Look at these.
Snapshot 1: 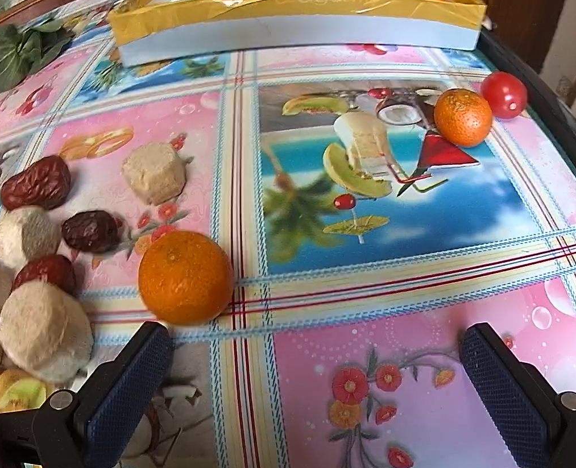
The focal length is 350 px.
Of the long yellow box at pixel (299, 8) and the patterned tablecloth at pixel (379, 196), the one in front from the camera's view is the patterned tablecloth.
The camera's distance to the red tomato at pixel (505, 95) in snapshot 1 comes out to 162 mm.
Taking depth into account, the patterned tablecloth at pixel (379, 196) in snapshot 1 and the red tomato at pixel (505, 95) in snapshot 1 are 108 mm apart.
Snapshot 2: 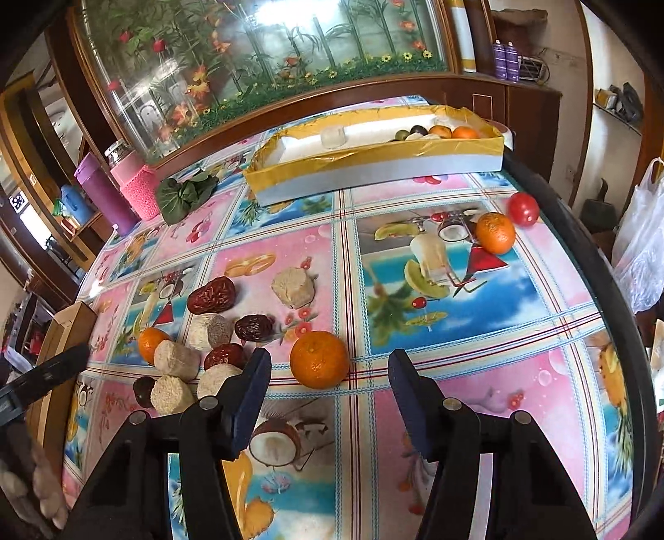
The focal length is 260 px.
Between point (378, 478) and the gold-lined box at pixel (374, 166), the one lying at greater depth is the gold-lined box at pixel (374, 166).
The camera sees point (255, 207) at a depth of 296 mm.
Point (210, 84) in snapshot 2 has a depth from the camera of 868 mm.
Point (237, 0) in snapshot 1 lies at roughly 195 mm from the camera.
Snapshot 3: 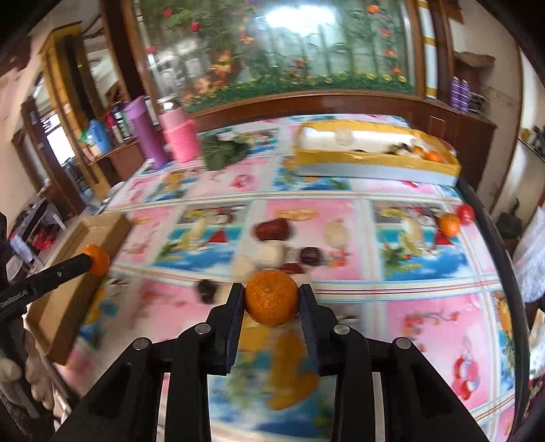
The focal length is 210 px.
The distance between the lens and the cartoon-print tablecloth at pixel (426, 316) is 146 mm.
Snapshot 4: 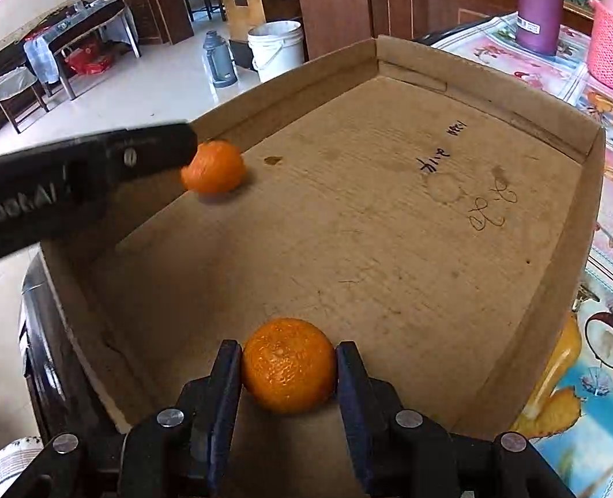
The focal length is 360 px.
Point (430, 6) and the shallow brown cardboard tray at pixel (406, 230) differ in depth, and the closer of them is the shallow brown cardboard tray at pixel (406, 230).
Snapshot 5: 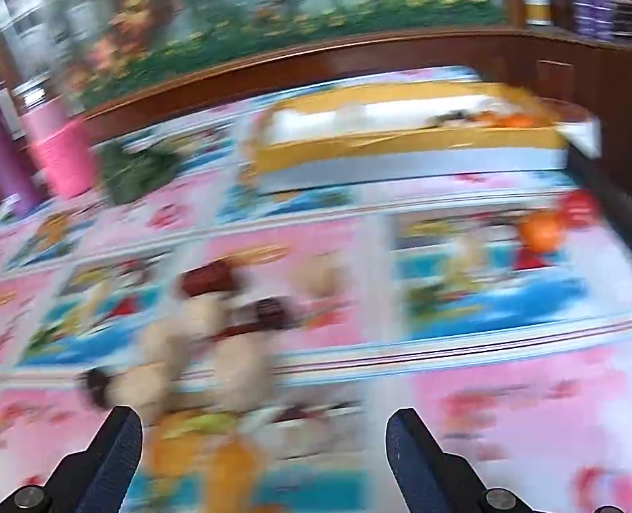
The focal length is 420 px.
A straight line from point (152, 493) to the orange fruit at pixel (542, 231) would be 275 mm long.
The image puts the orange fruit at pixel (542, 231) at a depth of 247 mm.
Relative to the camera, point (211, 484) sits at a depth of 170 mm.
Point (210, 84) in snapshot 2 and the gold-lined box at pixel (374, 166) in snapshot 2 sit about 1257 mm from each other.
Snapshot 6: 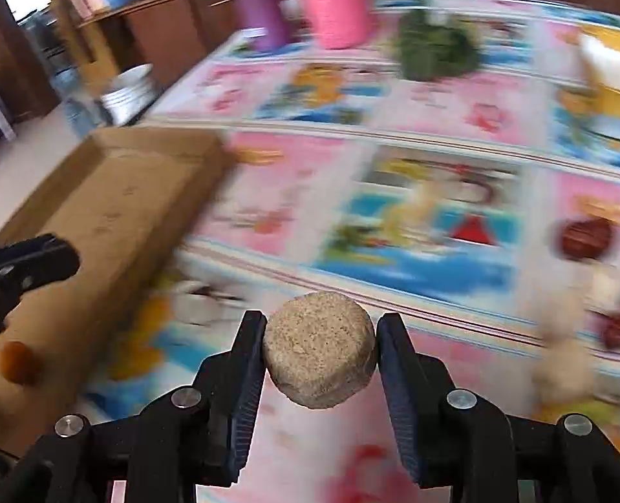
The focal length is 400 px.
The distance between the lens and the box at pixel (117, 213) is 338 mm.
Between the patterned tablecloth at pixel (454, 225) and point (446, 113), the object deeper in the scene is point (446, 113).
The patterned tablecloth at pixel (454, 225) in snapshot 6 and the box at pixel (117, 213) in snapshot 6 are 288 mm apart.
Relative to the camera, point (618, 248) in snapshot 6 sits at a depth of 201 mm.
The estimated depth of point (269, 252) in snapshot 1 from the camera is 136 mm.
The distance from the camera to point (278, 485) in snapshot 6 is 173 mm.
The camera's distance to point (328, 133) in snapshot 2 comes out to 333 mm.
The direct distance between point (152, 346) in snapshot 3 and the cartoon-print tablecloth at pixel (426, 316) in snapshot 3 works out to 214 mm.
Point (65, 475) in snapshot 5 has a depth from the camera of 67 mm.
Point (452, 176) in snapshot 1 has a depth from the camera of 153 mm.
